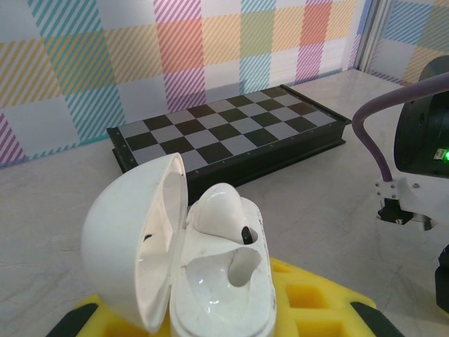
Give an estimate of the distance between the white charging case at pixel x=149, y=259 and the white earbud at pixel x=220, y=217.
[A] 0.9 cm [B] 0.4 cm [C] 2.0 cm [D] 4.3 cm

[C] 2.0 cm

